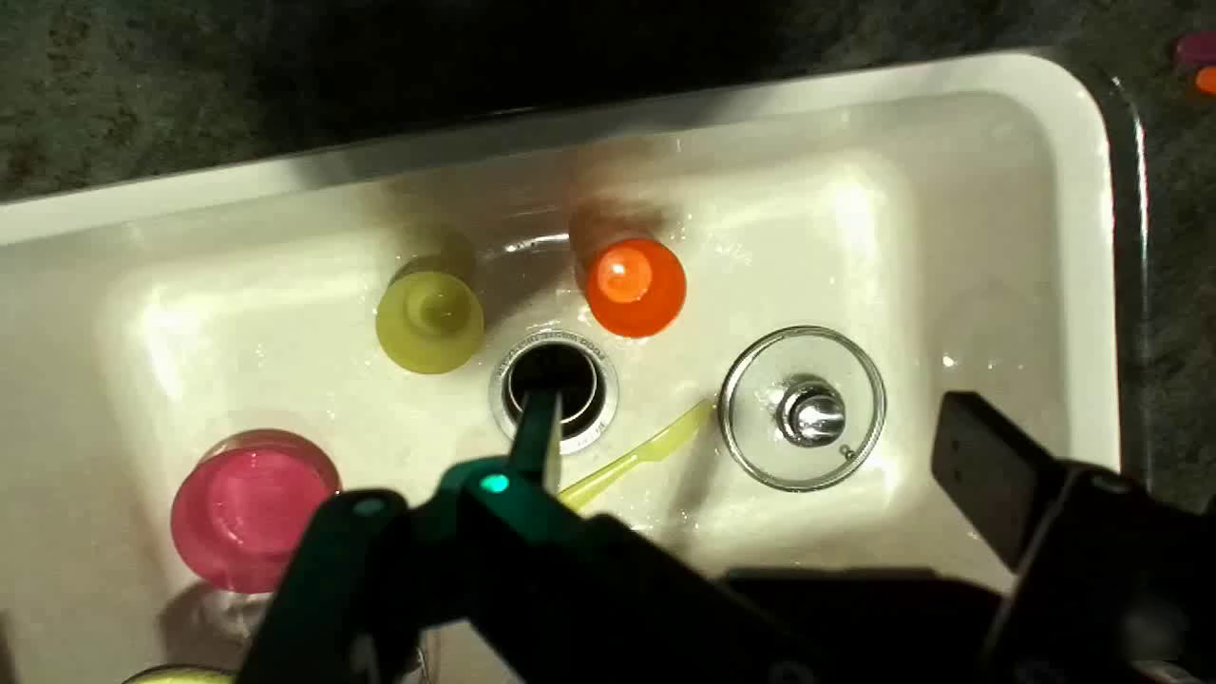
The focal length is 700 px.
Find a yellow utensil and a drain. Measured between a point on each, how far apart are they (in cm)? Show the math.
Yellow utensil: pixel (673, 435), depth ≈ 63.3 cm
Drain: pixel (555, 362), depth ≈ 61.7 cm
Offset in the image plane ≈ 12.5 cm
Depth offset = 63.3 − 61.7 = 1.6 cm
Total distance = √(offset in the image plane² + depth offset²) = √(12.5² + 1.6²) = 12.6 cm
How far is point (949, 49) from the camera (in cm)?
38.7
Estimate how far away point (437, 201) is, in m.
0.569
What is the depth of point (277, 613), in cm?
8.7
